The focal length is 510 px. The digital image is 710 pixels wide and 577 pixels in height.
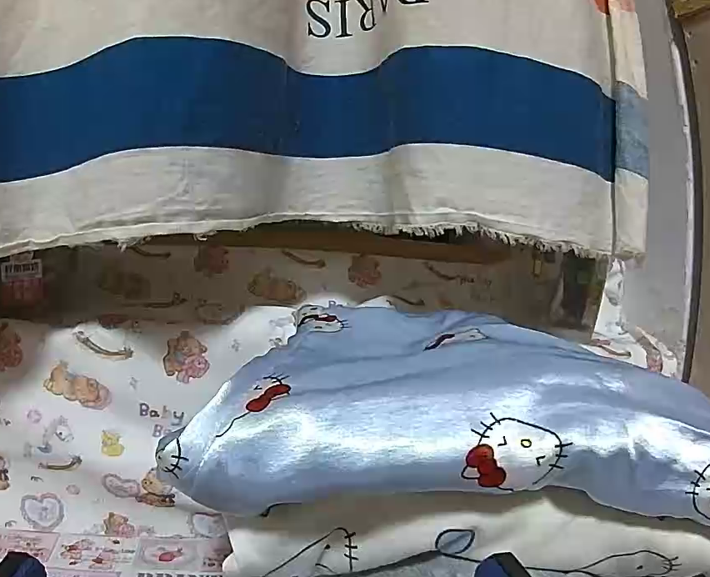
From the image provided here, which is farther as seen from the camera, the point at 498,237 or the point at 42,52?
the point at 498,237

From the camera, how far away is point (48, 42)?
0.209m

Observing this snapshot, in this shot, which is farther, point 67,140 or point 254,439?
point 67,140

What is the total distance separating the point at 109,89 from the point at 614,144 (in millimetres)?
295

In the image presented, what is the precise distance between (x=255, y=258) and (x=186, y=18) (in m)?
0.206

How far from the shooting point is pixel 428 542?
0.179 m

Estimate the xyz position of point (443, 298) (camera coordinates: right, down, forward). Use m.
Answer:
(0.074, 0.007, 0.423)

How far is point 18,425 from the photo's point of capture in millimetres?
275

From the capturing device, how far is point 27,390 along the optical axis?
27.8 centimetres

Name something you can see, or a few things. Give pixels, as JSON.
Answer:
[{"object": "white printed garment", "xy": [512, 545]}]

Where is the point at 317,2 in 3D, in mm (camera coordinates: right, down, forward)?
(-16, -191, 299)

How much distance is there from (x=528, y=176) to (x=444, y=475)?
0.598 ft

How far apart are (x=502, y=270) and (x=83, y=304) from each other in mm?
318

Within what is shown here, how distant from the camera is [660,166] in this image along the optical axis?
41.4 cm

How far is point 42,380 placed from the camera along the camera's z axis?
28.1 centimetres

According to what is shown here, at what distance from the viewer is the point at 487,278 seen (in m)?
0.417

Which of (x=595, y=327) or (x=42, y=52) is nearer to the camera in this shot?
(x=42, y=52)

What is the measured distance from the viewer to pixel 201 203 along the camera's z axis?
25.5 centimetres
